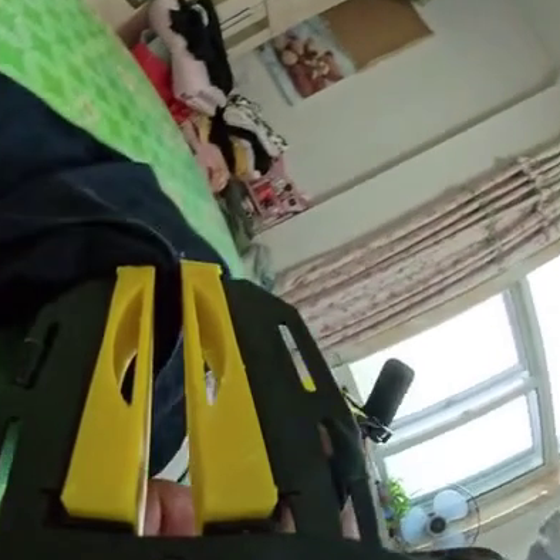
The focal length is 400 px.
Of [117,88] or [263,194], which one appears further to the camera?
[263,194]

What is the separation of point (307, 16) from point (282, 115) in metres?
0.79

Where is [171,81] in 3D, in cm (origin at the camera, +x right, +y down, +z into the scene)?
(-47.0, -94.7, 170.3)

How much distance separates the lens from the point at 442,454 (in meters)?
3.57

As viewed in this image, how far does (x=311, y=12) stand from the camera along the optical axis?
253.7 cm

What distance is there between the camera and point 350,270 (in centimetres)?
280.6

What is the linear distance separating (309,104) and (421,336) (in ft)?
7.05

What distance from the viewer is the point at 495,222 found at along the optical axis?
273.5 cm

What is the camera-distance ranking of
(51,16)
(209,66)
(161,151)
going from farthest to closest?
(209,66)
(161,151)
(51,16)

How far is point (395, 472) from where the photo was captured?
356.3 centimetres

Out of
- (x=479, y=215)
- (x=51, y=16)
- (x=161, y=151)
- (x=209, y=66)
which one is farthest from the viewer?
(x=479, y=215)

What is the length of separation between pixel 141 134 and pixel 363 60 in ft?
8.81

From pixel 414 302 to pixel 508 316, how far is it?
1.38 meters

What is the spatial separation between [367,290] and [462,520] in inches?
76.90

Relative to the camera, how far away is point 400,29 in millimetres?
2836

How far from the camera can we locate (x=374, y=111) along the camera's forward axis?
297.9 centimetres

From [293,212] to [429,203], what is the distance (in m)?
1.03

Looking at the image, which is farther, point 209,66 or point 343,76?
point 343,76

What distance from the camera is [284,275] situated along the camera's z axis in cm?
294.7

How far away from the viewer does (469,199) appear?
273.1 centimetres

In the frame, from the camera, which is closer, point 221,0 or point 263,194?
point 221,0

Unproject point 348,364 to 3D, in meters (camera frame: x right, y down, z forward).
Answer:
(0.557, 0.651, 3.139)

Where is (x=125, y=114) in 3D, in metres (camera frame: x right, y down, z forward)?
(-0.324, -0.371, 0.785)
